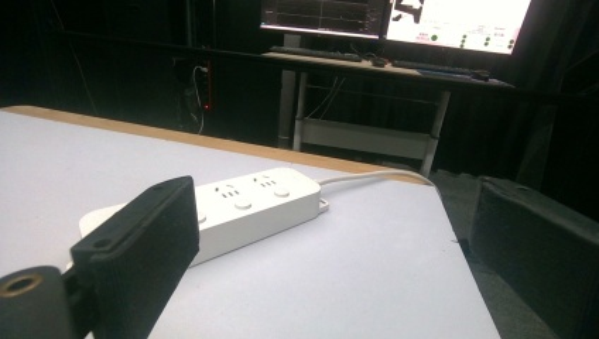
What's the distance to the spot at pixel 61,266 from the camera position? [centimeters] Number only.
22.2
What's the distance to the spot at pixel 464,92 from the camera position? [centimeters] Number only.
110.3
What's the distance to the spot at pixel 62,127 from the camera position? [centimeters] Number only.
48.4
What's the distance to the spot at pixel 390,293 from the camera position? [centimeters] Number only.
23.5
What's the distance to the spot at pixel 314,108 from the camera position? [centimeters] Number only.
227.6
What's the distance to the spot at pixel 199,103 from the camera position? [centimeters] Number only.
207.7
